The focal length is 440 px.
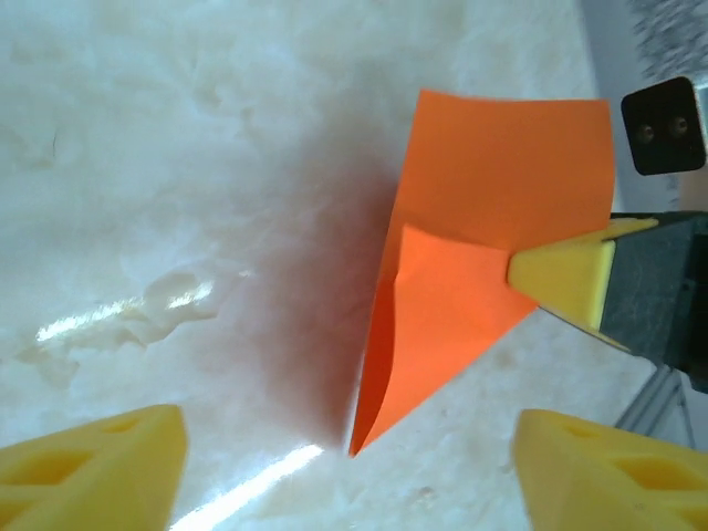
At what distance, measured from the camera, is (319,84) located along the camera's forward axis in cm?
26.9

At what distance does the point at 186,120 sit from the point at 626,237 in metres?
0.199

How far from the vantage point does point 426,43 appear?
0.342 m

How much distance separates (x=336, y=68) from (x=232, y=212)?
12.6 centimetres

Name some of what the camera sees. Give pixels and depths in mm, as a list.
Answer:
- tabletop (111,315): 186 mm
- orange paper (498,166): 185 mm

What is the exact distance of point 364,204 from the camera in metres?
0.283

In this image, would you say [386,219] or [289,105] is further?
[386,219]

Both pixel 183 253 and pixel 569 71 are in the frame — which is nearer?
pixel 183 253

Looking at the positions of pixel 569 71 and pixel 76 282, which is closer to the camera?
pixel 76 282

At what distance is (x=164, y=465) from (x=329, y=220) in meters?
0.194

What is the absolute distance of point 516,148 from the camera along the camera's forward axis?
185mm

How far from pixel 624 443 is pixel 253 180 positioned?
20.4 cm

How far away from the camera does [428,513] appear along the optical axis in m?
0.293

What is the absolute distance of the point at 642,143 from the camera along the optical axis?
198mm

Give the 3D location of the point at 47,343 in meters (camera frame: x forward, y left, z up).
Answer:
(0.170, 0.119, -0.029)

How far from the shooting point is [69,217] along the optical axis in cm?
17.9

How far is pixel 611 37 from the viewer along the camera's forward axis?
1.932 ft

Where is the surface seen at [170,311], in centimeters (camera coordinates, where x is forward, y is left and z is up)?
(20.1, 8.2, -2.0)
